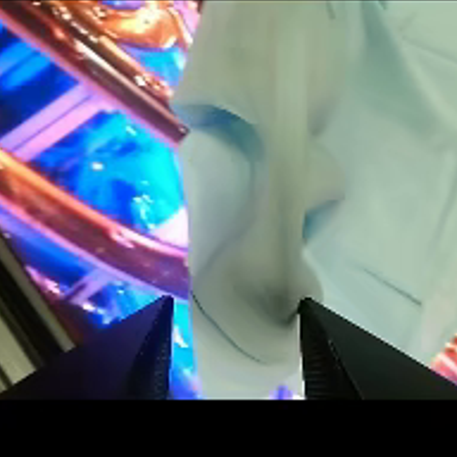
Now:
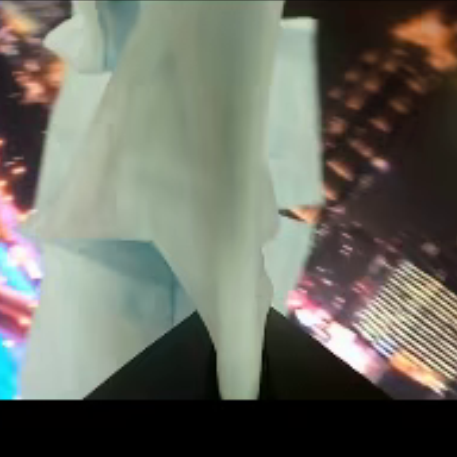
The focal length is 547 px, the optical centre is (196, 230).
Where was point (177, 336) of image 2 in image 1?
on the gripper
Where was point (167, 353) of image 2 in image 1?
on the gripper
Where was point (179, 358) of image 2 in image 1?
on the gripper
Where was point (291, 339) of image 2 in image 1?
on the gripper
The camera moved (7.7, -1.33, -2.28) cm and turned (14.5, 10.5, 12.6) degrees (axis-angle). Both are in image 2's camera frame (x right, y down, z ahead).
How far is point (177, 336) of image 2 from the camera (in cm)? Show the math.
Match in image 1: it moves with the camera, so can't triangulate
Depth ≈ 13.5 cm
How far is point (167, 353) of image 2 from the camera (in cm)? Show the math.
Match in image 1: it moves with the camera, so can't triangulate
Depth ≈ 12.3 cm
